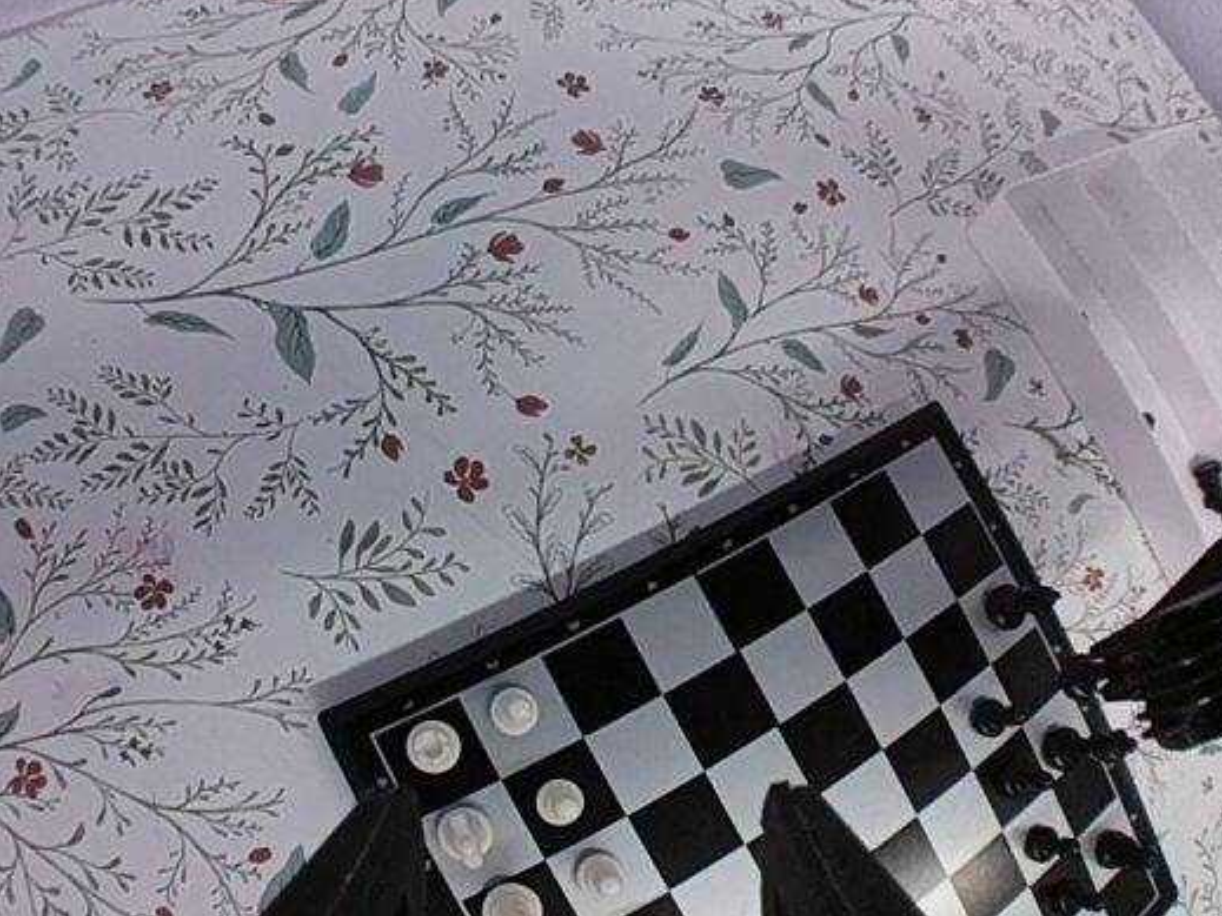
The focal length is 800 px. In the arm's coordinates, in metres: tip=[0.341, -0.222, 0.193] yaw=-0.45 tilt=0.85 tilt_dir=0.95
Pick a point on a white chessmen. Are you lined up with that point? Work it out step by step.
White chessmen: pixel (512, 910)
Spot straight below the gripper: (495, 766)
Offset right in the image ≈ 0.005 m
Offset up in the image ≈ -0.049 m
Image right, in the arm's axes = (cos(yaw), sin(yaw)) = (cos(-0.45), sin(-0.45)) = (0.900, -0.435)
Image up, in the arm's axes = (-sin(yaw), cos(yaw)) = (0.435, 0.900)
Move = offset right · image right + offset up · image up = 0.005 · (0.900, -0.435) + (-0.049) · (0.435, 0.900) = (-0.017, -0.046) m
New position = tip + move = (0.341, -0.222) + (-0.017, -0.046) = (0.324, -0.268) m
Length of the move = √((-0.017)² + (-0.046)²) = 0.049 m
Lined up (within 0.02 m)? 0.049 ≥ 0.02, so no
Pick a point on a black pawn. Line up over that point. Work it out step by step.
Black pawn: pixel (992, 717)
Spot straight below the gripper: (495, 766)
Offset right in the image ≈ 0.194 m
Offset up in the image ≈ 0.008 m
Image right, in the arm's axes = (cos(yaw), sin(yaw)) = (cos(-0.45), sin(-0.45)) = (0.900, -0.435)
Image up, in the arm's axes = (-sin(yaw), cos(yaw)) = (0.435, 0.900)
Move = offset right · image right + offset up · image up = 0.194 · (0.900, -0.435) + 0.008 · (0.435, 0.900) = (0.178, -0.077) m
New position = tip + move = (0.341, -0.222) + (0.178, -0.077) = (0.519, -0.299) m
Length of the move = √(0.178² + (-0.077)²) = 0.194 m
Lined up already (within 0.02 m)? 0.194 ≥ 0.02, so no
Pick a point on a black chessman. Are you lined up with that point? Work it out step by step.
Black chessman: pixel (1065, 747)
Spot straight below the gripper: (495, 766)
Offset right in the image ≈ 0.231 m
Offset up in the image ≈ -0.009 m, ignoring height (the point only appears above the landing spot because of the viewpoint)
Image right, in the arm's axes = (cos(yaw), sin(yaw)) = (cos(-0.45), sin(-0.45)) = (0.900, -0.435)
Image up, in the arm's axes = (-sin(yaw), cos(yaw)) = (0.435, 0.900)
Move = offset right · image right + offset up · image up = 0.231 · (0.900, -0.435) + (-0.009) · (0.435, 0.900) = (0.204, -0.109) m
New position = tip + move = (0.341, -0.222) + (0.204, -0.109) = (0.545, -0.331) m
Length of the move = √(0.204² + (-0.109)²) = 0.231 m
Lined up (within 0.02 m)? 0.231 ≥ 0.02, so no
